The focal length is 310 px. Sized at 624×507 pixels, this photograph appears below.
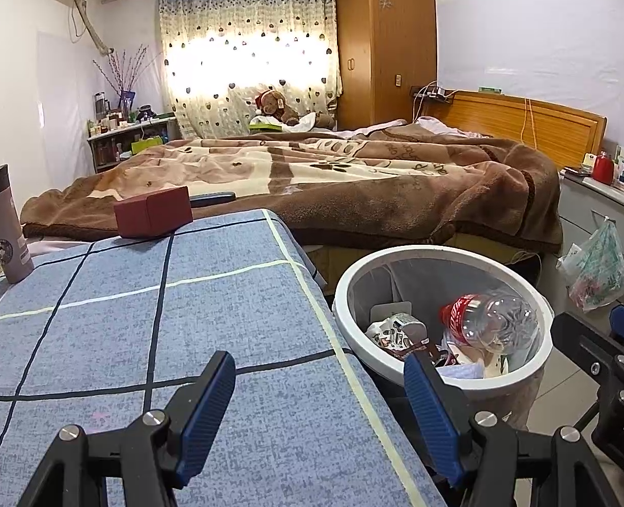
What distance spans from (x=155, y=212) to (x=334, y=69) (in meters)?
2.557

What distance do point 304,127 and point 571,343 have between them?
2.551m

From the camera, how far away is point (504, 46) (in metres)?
1.267

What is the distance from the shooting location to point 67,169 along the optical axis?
160.5cm

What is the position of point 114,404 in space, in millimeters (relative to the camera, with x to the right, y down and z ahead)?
(-158, 116, 190)

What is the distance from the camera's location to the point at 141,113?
206.4cm

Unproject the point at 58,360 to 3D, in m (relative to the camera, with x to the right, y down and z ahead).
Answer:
(-0.257, 0.102, 0.224)

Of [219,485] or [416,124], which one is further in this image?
[416,124]

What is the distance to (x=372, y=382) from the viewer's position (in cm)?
22.3

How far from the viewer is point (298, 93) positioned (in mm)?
2539

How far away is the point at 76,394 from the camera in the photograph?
0.632ft

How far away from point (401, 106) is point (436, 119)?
0.379m

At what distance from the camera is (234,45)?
222.1 cm

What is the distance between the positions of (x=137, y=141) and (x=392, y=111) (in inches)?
76.63

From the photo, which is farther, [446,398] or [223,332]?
[223,332]

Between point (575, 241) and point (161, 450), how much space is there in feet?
3.729

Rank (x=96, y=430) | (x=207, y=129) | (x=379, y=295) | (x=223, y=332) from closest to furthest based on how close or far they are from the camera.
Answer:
(x=96, y=430) < (x=223, y=332) < (x=379, y=295) < (x=207, y=129)

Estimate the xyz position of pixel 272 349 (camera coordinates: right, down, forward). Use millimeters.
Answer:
(-34, 80, 253)

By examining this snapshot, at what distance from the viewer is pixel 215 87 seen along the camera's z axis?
92.55 inches

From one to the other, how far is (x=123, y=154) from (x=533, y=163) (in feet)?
8.699

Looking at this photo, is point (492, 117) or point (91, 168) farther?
point (91, 168)

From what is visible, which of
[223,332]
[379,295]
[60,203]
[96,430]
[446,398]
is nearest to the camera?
[446,398]

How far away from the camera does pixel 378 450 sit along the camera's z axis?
166 millimetres
